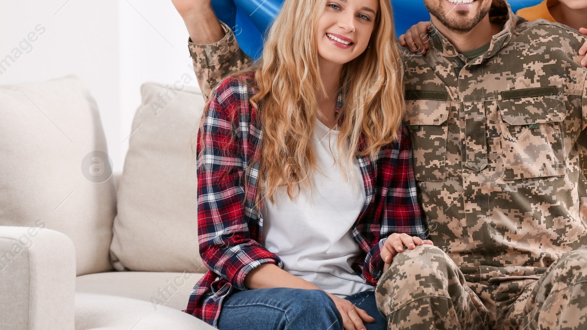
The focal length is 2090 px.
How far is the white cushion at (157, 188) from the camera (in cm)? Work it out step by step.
Endpoints: (156, 83), (155, 271)
Real size ≈ 35.9 cm
Size in pixels = sqrt((156 - 155)^2 + (271 - 83)^2) = 188 px
Distance from the camera = focal length * real size / size in pixels = 2090 * 35.9 / 188 = 399.1 cm
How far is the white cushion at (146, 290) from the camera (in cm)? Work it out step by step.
Endpoints: (75, 287), (191, 292)
Real size ≈ 21.3 cm
Size in pixels = sqrt((191 - 75)^2 + (292 - 287)^2) = 116 px
Distance from the camera = focal length * real size / size in pixels = 2090 * 21.3 / 116 = 383.8 cm
